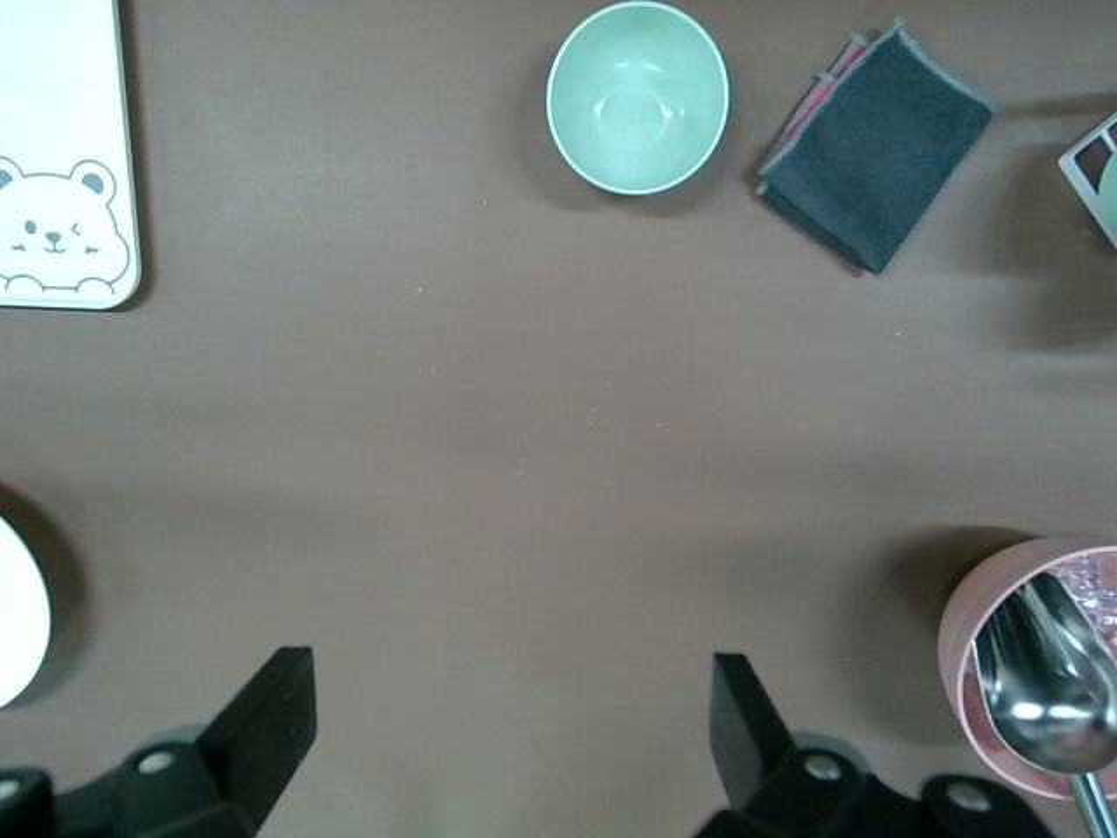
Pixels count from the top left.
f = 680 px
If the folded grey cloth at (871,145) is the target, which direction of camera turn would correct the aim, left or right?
right

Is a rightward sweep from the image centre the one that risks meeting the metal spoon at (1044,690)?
yes

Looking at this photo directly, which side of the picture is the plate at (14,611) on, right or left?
left

